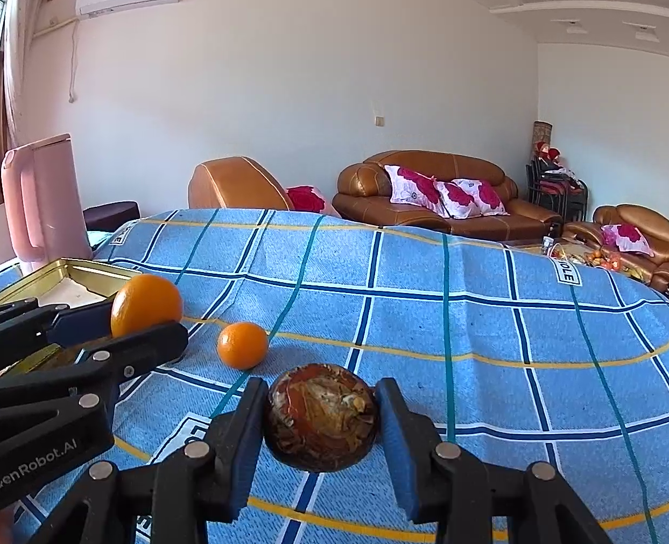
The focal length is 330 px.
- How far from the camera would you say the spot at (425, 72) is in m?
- 2.70 m
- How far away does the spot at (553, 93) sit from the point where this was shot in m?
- 3.14 m
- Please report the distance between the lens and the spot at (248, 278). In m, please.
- 0.36 m
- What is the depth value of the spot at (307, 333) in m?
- 0.29 m
